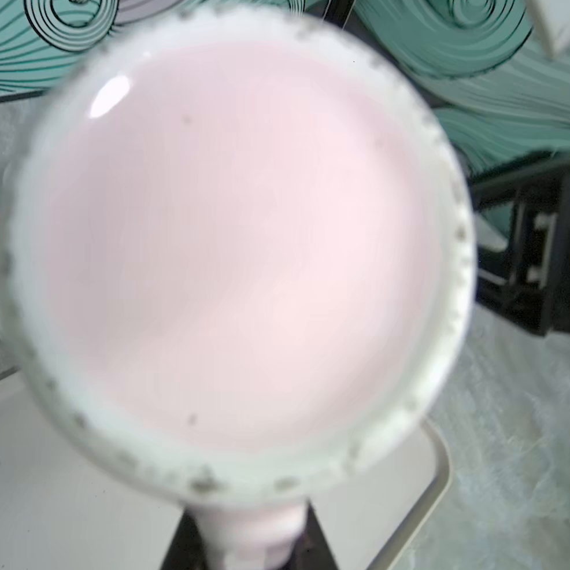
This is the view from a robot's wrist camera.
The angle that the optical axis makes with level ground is 52°.
